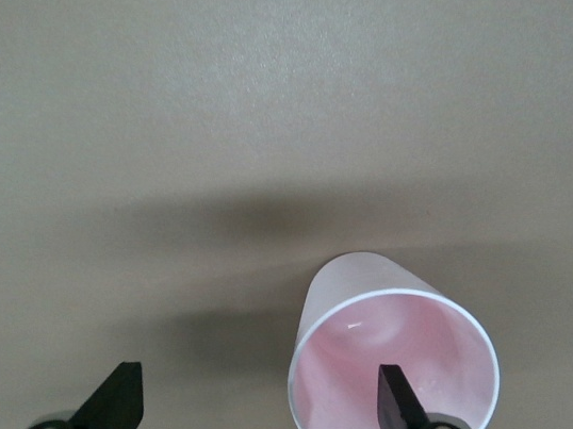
Prompt: Say how far the tool tip is from the pink cup at (371, 314). Use a full sentence.
Response: From the fingertips, the distance to the pink cup at (371, 314) comes to 8 cm.

